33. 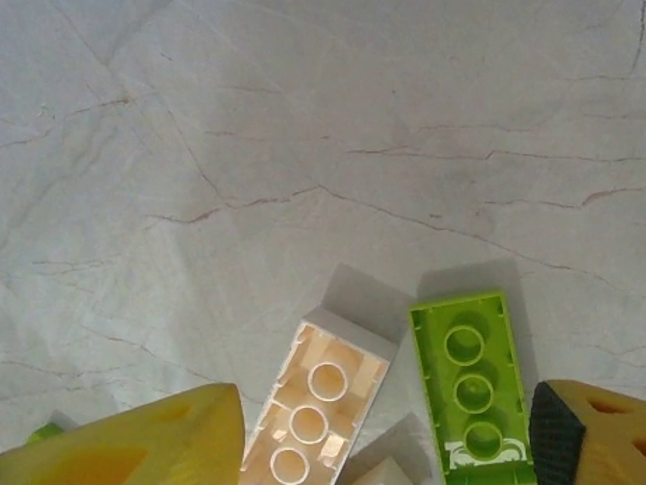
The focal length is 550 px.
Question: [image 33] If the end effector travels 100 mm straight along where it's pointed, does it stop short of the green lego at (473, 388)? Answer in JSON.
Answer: {"answer": false}

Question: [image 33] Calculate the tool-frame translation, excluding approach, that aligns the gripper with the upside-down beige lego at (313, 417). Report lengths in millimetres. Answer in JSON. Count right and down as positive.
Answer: {"right_mm": -23, "down_mm": 68}

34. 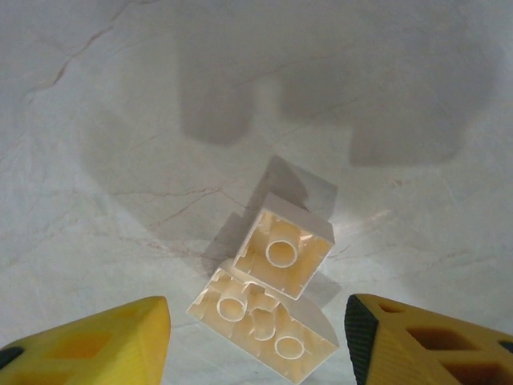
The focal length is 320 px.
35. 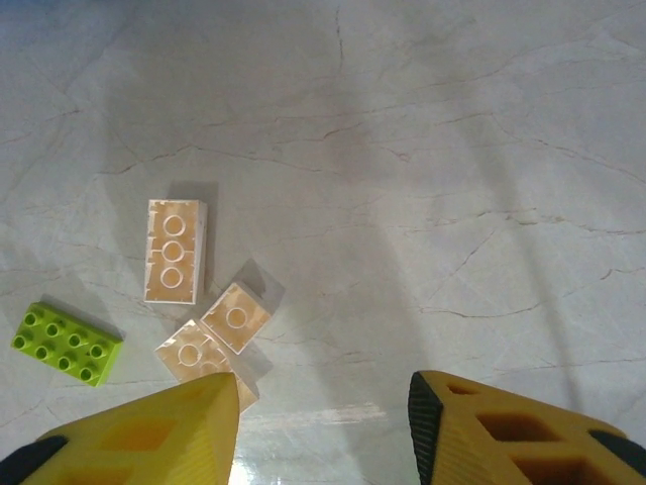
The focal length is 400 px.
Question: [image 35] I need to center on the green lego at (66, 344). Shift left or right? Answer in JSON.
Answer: {"answer": "left"}

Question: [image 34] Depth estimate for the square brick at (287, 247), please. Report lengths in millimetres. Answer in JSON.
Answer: {"answer_mm": 131}

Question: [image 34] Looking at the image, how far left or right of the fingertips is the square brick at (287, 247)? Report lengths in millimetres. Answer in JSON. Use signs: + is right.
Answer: {"right_mm": 13}

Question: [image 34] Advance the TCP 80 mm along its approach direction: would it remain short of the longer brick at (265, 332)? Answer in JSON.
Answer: {"answer": false}

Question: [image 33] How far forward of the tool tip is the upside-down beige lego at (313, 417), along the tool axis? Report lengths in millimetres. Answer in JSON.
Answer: {"answer_mm": 62}

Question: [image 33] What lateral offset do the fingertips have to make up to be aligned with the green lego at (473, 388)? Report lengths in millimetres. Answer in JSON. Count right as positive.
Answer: {"right_mm": 29}

